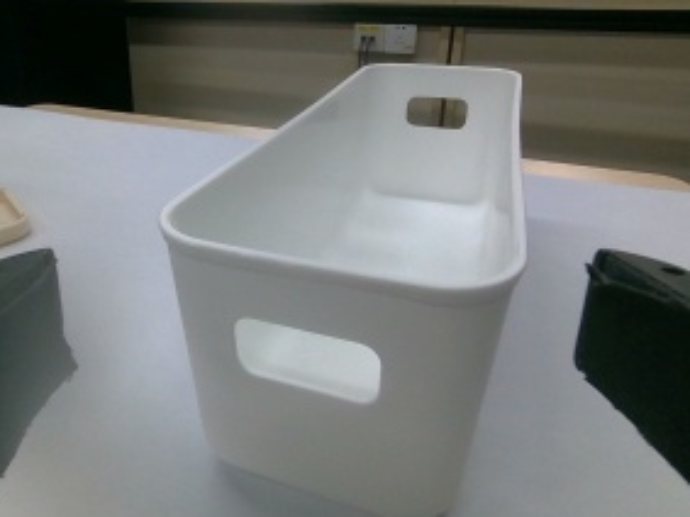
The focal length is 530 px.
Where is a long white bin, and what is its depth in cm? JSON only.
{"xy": [347, 237], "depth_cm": 33.8}
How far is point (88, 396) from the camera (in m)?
0.23
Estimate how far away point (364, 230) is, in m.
0.35
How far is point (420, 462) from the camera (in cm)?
15.2
